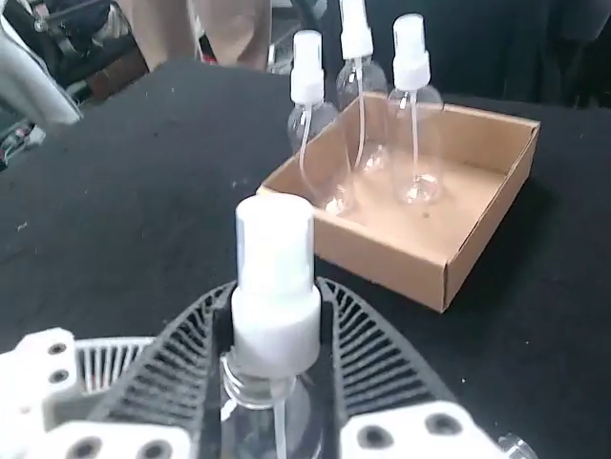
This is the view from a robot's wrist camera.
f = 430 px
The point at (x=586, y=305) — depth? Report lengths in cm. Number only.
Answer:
25.7
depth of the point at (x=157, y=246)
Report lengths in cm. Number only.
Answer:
36.8
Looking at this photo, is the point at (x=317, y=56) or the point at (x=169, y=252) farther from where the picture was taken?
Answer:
point at (x=169, y=252)
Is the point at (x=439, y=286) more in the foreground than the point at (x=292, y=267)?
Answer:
no
